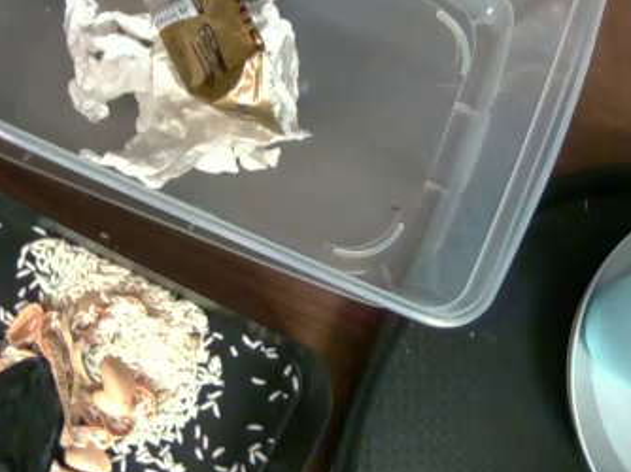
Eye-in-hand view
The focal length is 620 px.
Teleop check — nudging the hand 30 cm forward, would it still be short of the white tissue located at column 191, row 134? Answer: no
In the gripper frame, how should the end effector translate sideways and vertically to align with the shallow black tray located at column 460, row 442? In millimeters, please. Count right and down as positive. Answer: (49, 185)
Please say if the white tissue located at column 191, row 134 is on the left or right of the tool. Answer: left
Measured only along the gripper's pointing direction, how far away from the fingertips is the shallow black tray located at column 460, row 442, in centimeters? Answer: 14.5
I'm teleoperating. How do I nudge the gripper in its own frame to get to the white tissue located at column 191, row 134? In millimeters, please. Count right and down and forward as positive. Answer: (-73, 30, 173)
